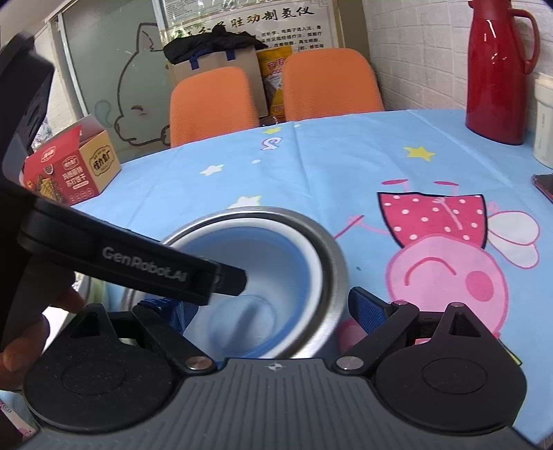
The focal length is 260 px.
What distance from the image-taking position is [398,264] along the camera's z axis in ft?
0.602

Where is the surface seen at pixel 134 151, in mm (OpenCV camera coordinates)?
(-984, -511, 1527)

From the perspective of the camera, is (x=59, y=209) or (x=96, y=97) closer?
(x=59, y=209)

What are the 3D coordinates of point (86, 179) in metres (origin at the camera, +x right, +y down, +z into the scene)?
(-0.388, -0.095, 0.412)

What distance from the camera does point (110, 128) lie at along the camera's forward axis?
140.9cm

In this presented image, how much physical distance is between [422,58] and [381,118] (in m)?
0.495

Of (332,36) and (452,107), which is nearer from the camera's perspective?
(452,107)

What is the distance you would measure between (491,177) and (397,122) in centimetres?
23.1

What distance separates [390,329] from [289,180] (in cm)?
26.2

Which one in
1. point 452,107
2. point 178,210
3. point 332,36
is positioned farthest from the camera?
point 332,36

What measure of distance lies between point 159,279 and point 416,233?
201mm

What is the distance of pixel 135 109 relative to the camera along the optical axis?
53.01 inches

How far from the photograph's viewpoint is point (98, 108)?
4.295ft

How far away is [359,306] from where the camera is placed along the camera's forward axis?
111 mm

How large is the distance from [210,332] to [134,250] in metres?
0.091

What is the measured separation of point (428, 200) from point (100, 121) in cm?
192.0

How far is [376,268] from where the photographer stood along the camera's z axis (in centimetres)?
18.6

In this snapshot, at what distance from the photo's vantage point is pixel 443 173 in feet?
0.885

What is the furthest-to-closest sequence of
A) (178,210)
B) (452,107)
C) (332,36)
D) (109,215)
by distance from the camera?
1. (332,36)
2. (452,107)
3. (109,215)
4. (178,210)

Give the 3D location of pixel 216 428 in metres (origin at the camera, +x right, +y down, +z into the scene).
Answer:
(-0.011, 0.037, 0.035)

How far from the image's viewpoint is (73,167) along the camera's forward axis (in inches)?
15.39

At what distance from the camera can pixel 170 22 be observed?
997 millimetres

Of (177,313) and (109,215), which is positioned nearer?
(177,313)
